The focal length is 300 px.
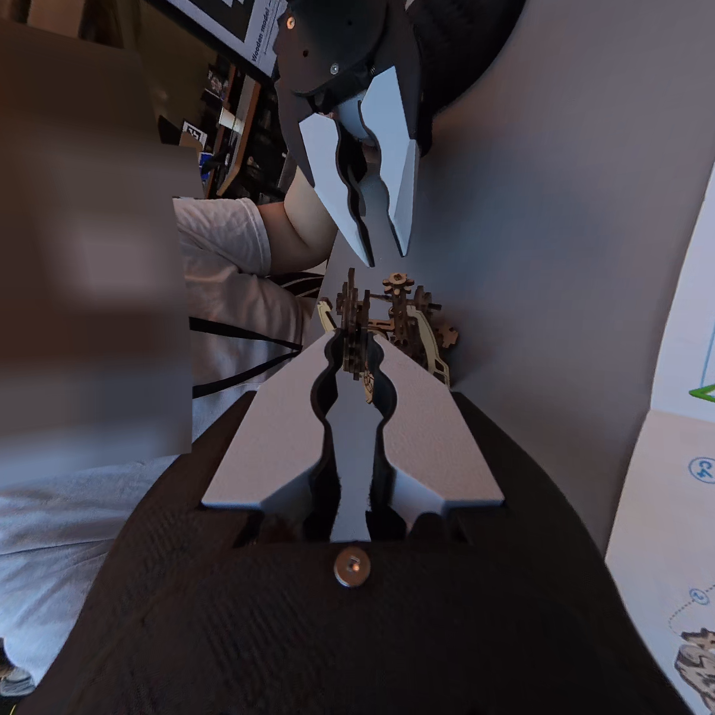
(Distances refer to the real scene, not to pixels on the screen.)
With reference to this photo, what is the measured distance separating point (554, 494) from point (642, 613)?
9.2 centimetres

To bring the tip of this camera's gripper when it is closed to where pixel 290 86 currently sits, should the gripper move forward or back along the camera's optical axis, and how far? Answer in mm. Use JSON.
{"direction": "forward", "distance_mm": 39}

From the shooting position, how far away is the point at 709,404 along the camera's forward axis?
102mm

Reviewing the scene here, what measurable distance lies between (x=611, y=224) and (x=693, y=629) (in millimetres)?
154

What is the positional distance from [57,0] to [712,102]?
237.80 inches

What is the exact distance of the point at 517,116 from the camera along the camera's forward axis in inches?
7.59

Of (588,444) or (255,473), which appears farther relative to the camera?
(588,444)

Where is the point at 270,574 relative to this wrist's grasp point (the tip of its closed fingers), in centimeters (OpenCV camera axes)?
(-1.3, 4.9, -10.4)

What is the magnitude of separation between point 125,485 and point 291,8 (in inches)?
16.42

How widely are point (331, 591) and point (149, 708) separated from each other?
25 mm

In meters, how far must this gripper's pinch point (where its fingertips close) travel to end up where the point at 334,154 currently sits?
0.125

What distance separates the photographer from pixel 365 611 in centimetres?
4.5

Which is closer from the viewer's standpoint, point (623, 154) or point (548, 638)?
point (548, 638)

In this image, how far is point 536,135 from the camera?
0.589ft

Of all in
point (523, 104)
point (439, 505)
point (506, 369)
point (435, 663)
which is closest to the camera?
point (435, 663)

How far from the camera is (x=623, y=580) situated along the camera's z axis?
0.111 m

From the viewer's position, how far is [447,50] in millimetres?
237

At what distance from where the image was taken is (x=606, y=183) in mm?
144

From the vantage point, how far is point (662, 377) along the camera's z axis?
112mm

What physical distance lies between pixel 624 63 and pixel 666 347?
0.480 feet

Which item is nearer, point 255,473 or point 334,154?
point 255,473

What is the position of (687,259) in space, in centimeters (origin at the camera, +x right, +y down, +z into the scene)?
(12.3, -3.7, 11.2)

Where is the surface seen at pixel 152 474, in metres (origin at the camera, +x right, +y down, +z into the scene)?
(-0.220, 0.126, 0.322)

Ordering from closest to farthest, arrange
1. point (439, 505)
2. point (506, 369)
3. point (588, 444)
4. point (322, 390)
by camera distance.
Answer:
point (439, 505) → point (322, 390) → point (588, 444) → point (506, 369)

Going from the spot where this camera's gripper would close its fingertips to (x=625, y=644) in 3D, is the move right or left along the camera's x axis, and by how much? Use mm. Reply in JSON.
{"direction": "right", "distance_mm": 42}

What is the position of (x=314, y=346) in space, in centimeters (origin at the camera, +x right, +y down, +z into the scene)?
(-1.7, -0.4, 11.9)

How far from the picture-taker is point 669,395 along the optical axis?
11.0cm
